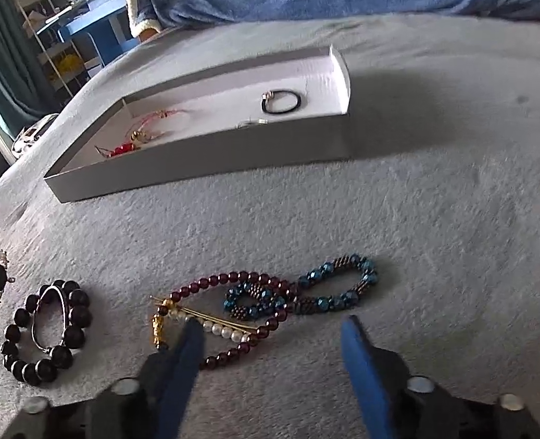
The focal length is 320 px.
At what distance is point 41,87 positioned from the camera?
1596mm

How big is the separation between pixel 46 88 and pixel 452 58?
2.251m

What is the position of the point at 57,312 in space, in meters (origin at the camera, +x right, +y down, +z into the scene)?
(-0.148, 0.061, 0.180)

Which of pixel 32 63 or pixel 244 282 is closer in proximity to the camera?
pixel 244 282

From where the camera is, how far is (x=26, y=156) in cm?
44.5

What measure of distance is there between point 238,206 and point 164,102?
10.49 inches

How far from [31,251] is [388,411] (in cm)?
31.7

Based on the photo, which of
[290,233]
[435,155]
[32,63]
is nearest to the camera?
[290,233]

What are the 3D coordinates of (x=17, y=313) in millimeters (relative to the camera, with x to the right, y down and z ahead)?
(-187, 65, 175)

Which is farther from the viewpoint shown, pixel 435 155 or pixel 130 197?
pixel 130 197

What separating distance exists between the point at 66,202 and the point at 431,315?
32.9 centimetres

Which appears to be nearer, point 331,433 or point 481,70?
point 331,433

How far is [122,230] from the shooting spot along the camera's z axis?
0.224 meters

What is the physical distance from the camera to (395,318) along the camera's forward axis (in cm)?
12.9

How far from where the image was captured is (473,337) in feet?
0.363

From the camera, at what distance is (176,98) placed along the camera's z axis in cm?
39.0

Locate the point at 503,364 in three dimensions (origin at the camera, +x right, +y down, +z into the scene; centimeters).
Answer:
(9.8, 5.8, 9.7)

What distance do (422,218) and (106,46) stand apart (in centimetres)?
211.7

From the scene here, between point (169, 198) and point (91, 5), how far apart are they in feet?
5.423

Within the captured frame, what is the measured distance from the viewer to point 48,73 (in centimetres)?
162.3

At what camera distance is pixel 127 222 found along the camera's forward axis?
22.9 centimetres

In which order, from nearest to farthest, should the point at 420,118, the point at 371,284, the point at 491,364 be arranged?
the point at 491,364 → the point at 371,284 → the point at 420,118

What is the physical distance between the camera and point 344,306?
0.139 meters
